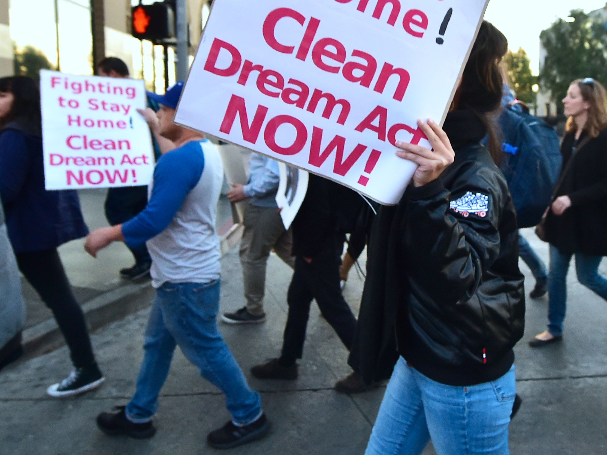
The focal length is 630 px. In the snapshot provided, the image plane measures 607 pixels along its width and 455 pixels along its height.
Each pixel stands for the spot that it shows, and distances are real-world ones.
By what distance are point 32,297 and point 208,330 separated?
2847mm

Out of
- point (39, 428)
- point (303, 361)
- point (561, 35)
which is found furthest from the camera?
point (561, 35)

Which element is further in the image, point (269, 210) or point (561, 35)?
point (561, 35)

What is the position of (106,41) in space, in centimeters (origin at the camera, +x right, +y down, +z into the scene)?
(-354, -342, 1180)

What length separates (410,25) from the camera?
176cm

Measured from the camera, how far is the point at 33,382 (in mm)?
4393

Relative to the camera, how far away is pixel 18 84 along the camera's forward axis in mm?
3998

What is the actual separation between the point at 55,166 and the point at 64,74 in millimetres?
640

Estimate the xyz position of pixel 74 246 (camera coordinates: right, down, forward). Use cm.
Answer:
(-250, 17, 756)

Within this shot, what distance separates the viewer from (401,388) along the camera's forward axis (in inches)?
81.4

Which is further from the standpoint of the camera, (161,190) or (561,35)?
(561,35)

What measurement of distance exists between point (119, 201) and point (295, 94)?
4813 millimetres

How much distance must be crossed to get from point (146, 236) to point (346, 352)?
6.76 ft

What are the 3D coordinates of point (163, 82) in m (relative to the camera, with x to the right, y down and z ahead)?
(-3.11, -3.31, 14.59)

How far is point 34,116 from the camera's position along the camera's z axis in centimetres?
409

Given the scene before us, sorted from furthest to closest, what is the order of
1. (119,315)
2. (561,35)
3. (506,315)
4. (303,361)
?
(561,35)
(119,315)
(303,361)
(506,315)

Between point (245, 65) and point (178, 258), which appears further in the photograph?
point (178, 258)

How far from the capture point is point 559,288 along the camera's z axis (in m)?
4.53

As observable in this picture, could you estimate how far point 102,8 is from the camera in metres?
11.6

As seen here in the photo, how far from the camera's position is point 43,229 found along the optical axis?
12.8ft

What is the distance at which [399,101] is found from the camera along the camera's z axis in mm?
1789

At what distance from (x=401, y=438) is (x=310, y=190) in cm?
176

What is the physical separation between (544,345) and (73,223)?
3.30 m
